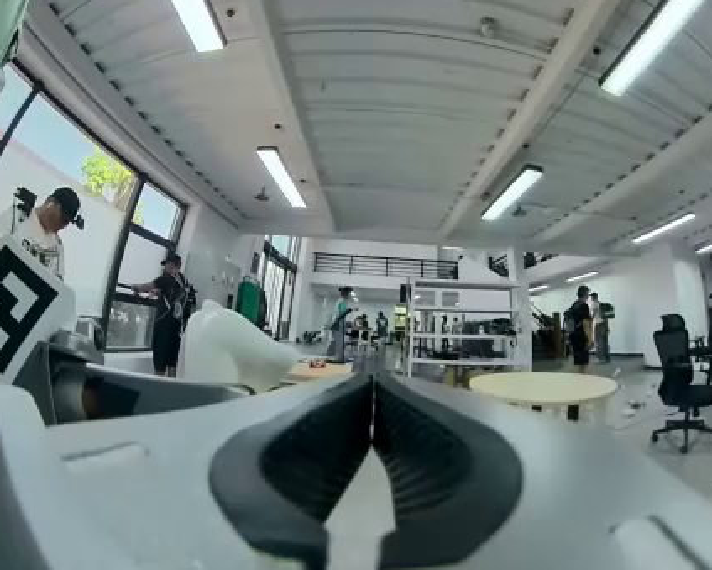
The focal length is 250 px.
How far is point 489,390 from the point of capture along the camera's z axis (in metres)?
1.449

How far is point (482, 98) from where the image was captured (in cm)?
153.0

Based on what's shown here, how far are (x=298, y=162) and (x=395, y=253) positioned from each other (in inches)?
139.45

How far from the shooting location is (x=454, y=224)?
370.6cm

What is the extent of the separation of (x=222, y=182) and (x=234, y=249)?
59.66 inches

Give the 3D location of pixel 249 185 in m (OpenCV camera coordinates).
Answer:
(-1.590, -1.411, 3.378)

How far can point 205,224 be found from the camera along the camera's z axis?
3.619 meters

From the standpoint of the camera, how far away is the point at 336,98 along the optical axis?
1.759m

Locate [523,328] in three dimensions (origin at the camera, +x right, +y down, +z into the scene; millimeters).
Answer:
(2768, 807, 3717)

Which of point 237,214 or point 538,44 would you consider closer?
point 538,44

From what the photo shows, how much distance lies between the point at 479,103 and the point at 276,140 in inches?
79.91

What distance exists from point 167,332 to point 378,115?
3124 mm

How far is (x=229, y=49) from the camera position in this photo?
1268 millimetres

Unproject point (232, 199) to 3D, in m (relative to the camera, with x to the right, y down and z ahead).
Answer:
(-2.091, -1.377, 3.851)

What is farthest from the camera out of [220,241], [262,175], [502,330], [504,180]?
[220,241]

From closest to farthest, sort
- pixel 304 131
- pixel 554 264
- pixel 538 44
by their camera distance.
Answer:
1. pixel 538 44
2. pixel 304 131
3. pixel 554 264

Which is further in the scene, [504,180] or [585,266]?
[585,266]

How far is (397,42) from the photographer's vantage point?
3.928 feet

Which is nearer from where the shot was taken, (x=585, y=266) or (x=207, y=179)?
(x=207, y=179)

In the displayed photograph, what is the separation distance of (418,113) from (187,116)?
230.4cm

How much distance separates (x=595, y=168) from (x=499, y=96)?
177.3 centimetres

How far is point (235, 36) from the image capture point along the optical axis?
1161 mm

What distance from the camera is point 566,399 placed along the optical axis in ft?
3.424
